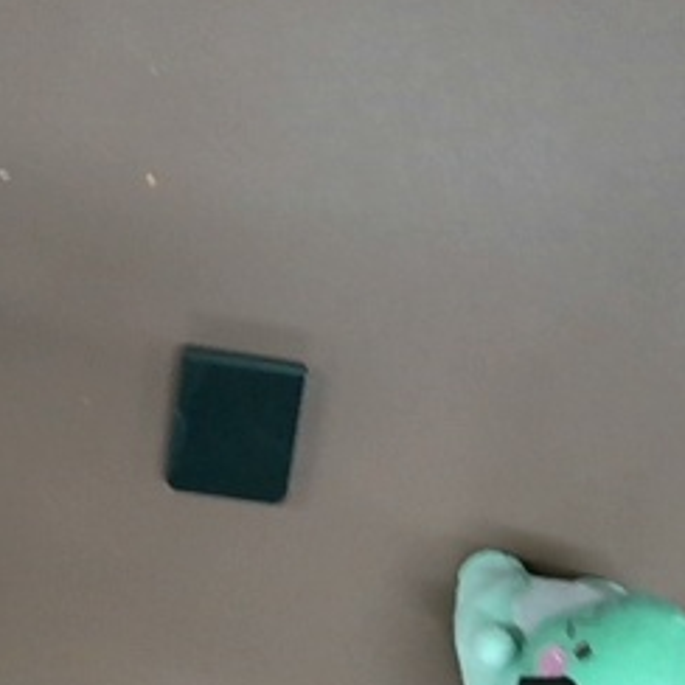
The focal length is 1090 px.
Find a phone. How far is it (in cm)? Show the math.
Pixel: (240, 425)
Edge pixels: (222, 499), (245, 354)
Size in the image = sqrt((245 - 222)^2 + (499 - 354)^2) = 147 px
Physical size: about 8.7 cm
Depth = focal length * physical size / size in the image = 1090 * 8.7 / 147 = 64.5 cm
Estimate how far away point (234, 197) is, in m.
0.623
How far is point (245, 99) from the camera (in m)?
0.615
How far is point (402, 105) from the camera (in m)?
0.616
